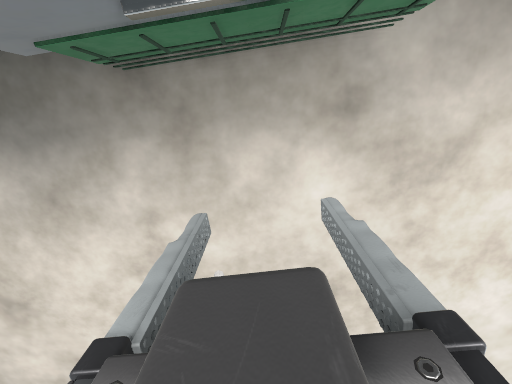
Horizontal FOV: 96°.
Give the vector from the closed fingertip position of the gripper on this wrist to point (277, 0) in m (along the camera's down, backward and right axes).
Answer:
(-0.272, -0.140, 0.023)

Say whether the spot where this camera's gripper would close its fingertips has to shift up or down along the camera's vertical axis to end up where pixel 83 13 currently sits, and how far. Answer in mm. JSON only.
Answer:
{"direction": "up", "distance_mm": 226}

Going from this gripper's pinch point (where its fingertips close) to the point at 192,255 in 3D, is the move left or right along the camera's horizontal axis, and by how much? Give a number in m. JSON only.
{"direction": "left", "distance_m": 0.041}

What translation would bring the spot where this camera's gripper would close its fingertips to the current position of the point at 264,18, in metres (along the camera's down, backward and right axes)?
(-0.281, -0.183, 0.007)

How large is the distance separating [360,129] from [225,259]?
569 millimetres

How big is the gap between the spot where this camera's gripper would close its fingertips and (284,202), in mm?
537

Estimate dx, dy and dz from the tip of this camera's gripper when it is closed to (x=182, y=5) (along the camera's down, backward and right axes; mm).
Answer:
(-224, -88, -87)

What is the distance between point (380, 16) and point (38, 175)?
946 millimetres

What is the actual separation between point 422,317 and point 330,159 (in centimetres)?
62.0

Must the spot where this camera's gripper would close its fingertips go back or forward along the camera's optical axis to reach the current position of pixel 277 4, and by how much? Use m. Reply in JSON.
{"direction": "forward", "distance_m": 0.142}

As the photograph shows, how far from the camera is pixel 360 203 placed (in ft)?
2.28

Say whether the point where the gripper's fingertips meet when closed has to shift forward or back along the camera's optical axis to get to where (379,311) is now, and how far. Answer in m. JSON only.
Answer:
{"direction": "back", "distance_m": 0.085}

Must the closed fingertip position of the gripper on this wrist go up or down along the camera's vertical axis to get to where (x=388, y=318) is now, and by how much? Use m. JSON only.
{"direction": "down", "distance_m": 0.025}

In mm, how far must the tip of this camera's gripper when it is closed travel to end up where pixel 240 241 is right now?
600

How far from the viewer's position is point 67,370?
976 millimetres

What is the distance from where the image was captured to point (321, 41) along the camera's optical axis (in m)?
0.55

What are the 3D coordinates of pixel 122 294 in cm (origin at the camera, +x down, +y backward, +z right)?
(36.8, -83.0, -47.9)

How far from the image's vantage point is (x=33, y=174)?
2.232 feet

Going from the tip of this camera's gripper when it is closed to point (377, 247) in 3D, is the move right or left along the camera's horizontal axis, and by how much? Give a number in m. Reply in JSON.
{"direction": "right", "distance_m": 0.047}

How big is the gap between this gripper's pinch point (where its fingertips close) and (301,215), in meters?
0.56
